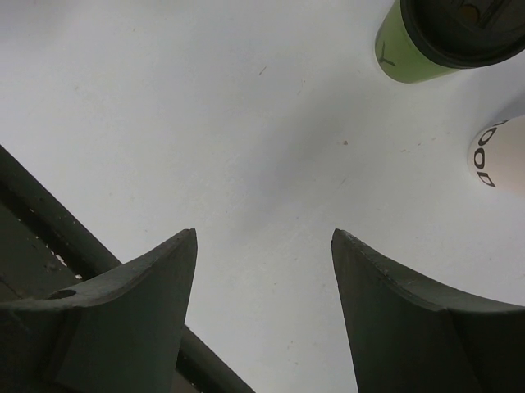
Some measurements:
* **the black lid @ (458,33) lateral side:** right
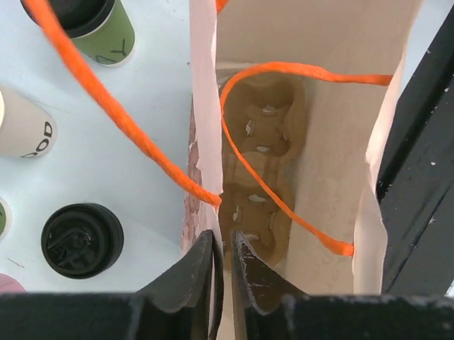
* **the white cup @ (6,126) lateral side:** left
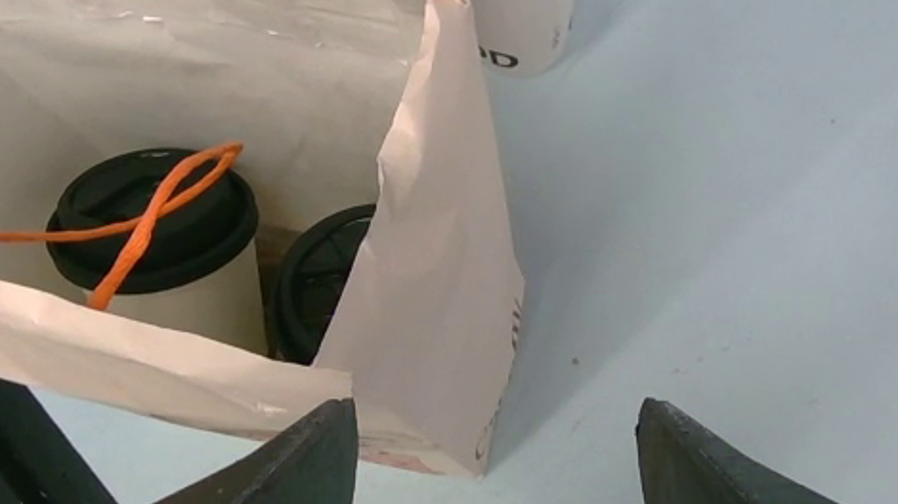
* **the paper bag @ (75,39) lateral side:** left
